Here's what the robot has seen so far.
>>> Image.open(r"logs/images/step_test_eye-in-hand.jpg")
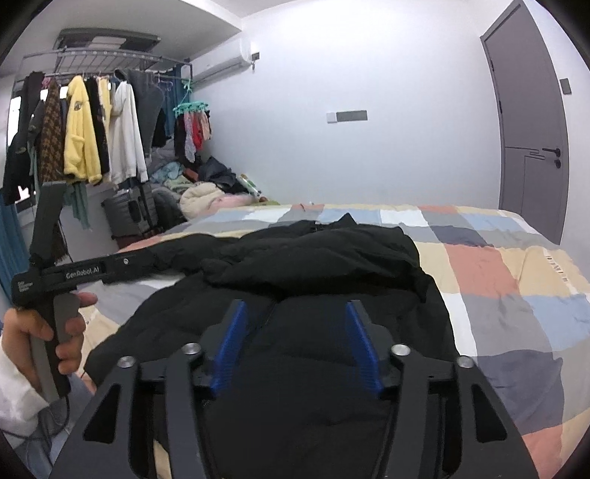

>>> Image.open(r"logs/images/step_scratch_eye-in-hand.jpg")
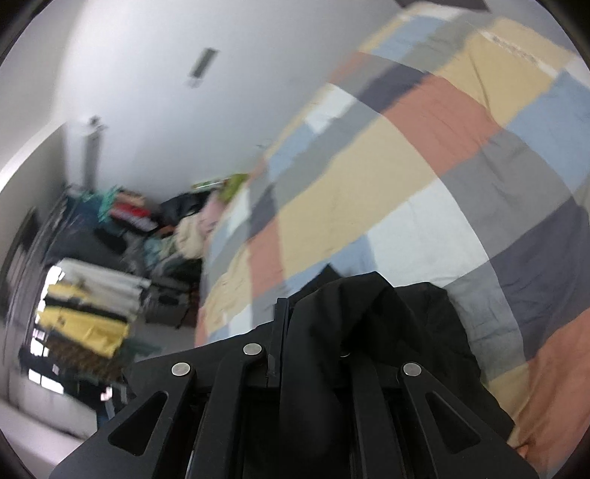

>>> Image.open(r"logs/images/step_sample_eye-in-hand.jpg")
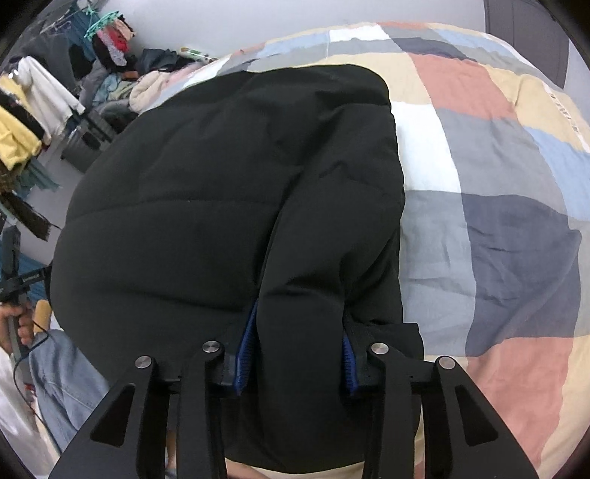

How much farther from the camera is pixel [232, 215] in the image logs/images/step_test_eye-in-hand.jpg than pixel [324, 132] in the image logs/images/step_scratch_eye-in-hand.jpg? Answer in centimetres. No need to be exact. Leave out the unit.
49
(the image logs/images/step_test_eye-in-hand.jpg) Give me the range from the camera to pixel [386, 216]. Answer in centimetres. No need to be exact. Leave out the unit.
83
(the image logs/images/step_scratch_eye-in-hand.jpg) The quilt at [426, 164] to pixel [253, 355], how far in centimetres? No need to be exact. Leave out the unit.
39
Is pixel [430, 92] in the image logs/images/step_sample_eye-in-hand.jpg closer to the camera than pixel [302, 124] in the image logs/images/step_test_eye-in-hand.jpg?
Yes
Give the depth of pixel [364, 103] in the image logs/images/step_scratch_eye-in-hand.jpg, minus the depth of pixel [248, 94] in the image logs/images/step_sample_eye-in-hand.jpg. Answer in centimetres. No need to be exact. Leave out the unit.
35
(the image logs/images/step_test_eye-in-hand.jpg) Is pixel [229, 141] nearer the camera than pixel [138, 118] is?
No
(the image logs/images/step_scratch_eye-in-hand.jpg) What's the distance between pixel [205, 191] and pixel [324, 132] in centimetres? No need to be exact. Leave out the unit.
162
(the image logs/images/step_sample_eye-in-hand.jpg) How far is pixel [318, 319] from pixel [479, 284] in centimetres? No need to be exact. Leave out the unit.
15
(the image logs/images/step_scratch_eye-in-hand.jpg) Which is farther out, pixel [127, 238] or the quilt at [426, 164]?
pixel [127, 238]
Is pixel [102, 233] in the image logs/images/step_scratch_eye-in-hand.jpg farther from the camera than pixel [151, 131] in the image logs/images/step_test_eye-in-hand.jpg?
Yes
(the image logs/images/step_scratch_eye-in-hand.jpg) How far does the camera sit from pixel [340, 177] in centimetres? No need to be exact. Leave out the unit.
51
